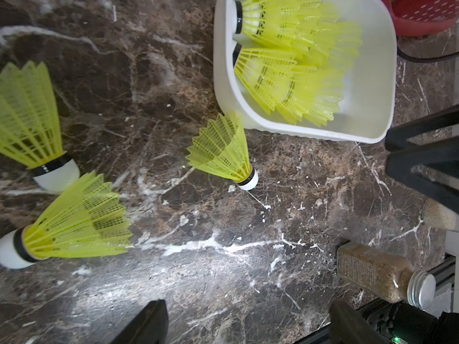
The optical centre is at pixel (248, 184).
xyz of the shuttlecock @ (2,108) relative to the camera, in centimeters, axes x right, y down, z forward.
Answer: (-14.1, -4.3, 12.5)
What are the camera-frame x, y, z coordinates of the spice jar, in centimeters? The axes are x right, y down, z forward.
Answer: (18.2, 10.7, 28.9)
